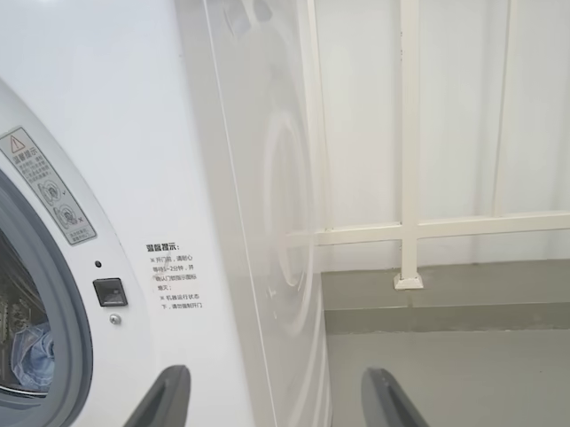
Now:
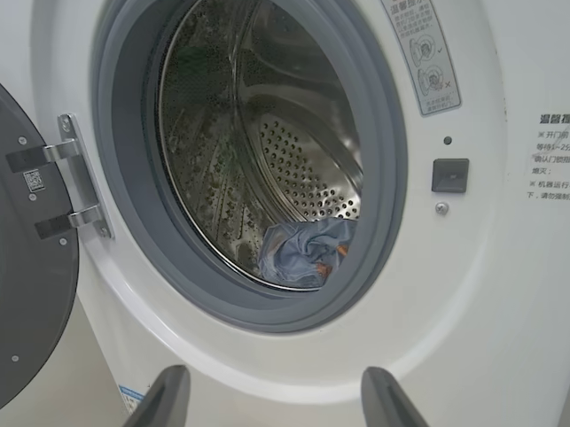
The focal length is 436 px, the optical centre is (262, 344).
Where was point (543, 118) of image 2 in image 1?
[148, 247]
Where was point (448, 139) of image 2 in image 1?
[98, 263]
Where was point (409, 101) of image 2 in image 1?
[57, 233]
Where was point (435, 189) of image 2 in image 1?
[103, 304]
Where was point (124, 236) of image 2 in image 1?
out of view
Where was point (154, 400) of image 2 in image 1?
on the gripper
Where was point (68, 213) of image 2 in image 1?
out of view
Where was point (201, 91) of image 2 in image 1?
out of view
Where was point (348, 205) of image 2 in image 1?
hidden
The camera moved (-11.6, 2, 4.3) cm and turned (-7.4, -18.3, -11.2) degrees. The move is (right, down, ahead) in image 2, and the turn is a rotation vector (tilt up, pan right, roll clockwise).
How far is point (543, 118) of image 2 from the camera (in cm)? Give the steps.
In image 1: (148, 247)
Lens distortion: too large to triangulate
Depth by eye: about 22.7 cm
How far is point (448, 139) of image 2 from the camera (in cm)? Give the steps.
In image 1: (98, 263)
Lens distortion: small
With the camera's turn undone = (98, 263) rotated by (7.4, 18.3, 11.2) degrees = (264, 193)
Disparity in x = 264 - 448 = -184 px
Pixels from centre = 264 - 262 = 2 px
Depth = (focal length * move right - pixels from centre * move ahead) / disparity = (436 * (-11.6) - 2 * 4.3) / (-184) = (-5057.6 - 8.6) / (-184) = -5066.2 / (-184) = 27.5 cm
